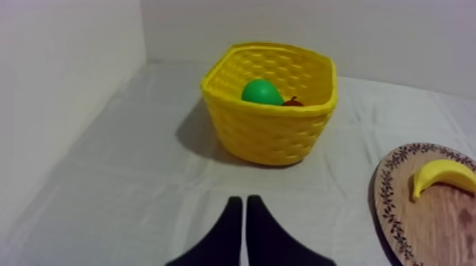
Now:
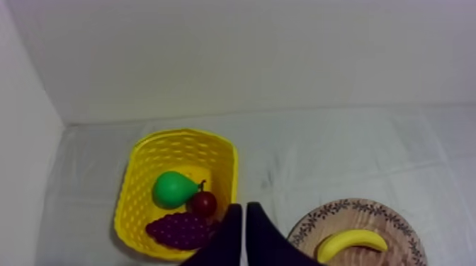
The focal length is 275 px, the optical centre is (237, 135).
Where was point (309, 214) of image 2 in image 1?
[400, 147]
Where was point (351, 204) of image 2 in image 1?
[438, 149]
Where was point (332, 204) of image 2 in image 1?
[420, 144]
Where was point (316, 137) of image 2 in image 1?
[398, 101]
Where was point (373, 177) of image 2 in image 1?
[456, 137]
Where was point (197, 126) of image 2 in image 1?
hidden
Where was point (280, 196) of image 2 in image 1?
[368, 131]
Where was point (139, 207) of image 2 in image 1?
[222, 95]
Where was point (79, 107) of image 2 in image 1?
[172, 42]
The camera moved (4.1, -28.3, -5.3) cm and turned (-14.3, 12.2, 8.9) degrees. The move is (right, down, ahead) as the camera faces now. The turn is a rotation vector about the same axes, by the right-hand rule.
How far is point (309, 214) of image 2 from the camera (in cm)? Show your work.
In image 1: (400, 147)
Lens distortion: too large to triangulate
Depth by eye: about 51.4 cm
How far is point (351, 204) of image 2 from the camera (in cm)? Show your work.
In image 1: (438, 149)
Lens distortion: too large to triangulate
Depth by eye: about 52.8 cm
